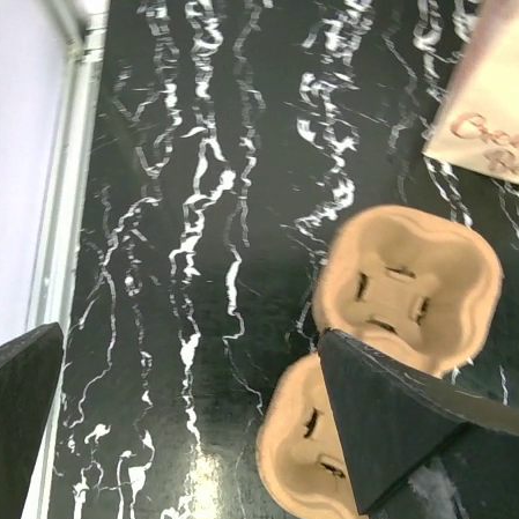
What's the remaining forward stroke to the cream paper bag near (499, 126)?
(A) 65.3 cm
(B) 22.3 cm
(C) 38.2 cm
(B)
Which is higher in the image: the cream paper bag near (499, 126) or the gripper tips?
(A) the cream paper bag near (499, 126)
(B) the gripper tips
(A)
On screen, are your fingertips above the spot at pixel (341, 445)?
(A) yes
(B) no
(A)
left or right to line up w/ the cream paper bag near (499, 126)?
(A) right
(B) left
(A)
